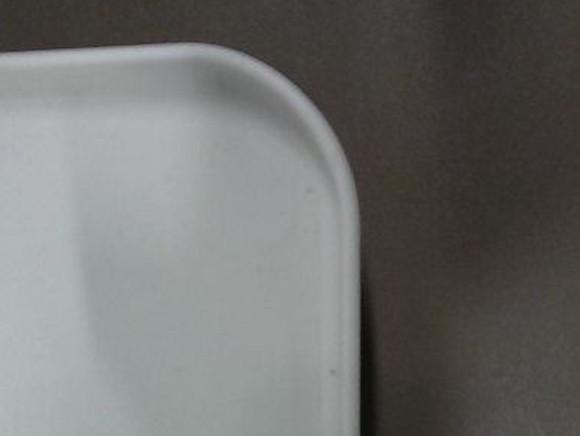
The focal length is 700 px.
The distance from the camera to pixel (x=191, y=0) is 19.3 centimeters.
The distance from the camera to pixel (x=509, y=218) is 18.8 centimeters.
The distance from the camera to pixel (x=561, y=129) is 18.2 centimeters.
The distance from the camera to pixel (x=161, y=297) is 19.4 centimeters.
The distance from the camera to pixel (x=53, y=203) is 19.7 centimeters.
